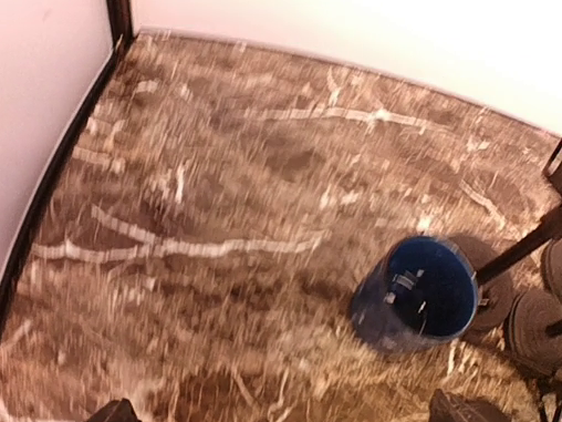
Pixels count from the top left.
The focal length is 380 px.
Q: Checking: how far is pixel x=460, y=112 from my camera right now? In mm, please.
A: Approximately 517 mm.
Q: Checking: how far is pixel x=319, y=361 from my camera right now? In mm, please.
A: Approximately 309 mm.
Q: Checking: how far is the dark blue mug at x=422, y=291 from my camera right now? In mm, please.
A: Approximately 332 mm.
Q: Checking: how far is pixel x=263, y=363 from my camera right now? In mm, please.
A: Approximately 301 mm.
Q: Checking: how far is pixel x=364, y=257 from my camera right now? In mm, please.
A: Approximately 368 mm.
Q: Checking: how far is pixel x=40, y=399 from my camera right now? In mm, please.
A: Approximately 247 mm.
